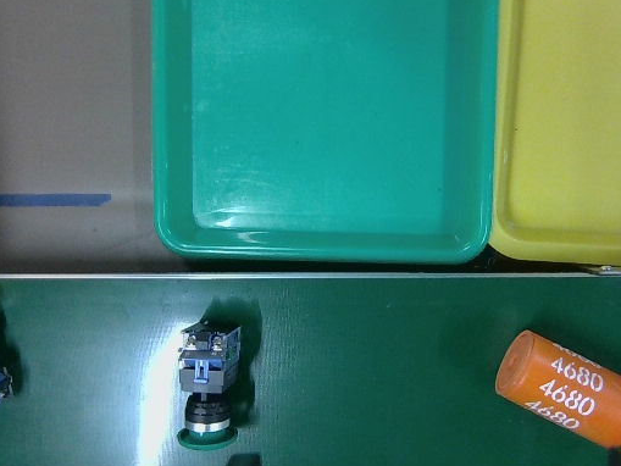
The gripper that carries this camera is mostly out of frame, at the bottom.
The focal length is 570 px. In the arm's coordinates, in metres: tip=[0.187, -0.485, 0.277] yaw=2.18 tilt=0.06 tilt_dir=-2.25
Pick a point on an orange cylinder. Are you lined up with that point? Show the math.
Orange cylinder: at (545, 377)
Where the gripper would land: (413, 325)
Offset right in the picture ≈ 0.079 m
Offset up in the picture ≈ -0.028 m
Picture right, in the arm's axes = (cos(yaw), sin(yaw)) = (cos(2.18), sin(2.18)) = (-0.572, 0.820)
Picture up, in the arm's axes = (-sin(yaw), cos(yaw)) = (-0.820, -0.572)
Move = offset right * picture right + offset up * picture up = 0.079 * (-0.572, 0.820) + (-0.028) * (-0.820, -0.572) = (-0.022, 0.081) m
Target = tip + move = (0.187, -0.485) + (-0.022, 0.081) = (0.165, -0.404) m
Distance to move = sqrt((-0.022)^2 + 0.081^2) = 0.084 m
Lined up (within 0.02 m)? 0.084 >= 0.02, so no
